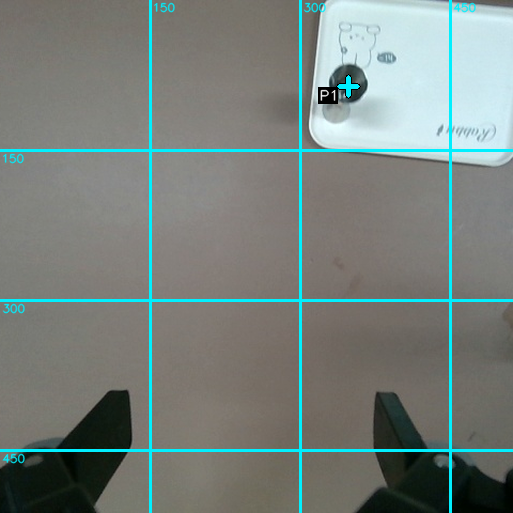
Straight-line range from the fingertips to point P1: 44 centimeters.
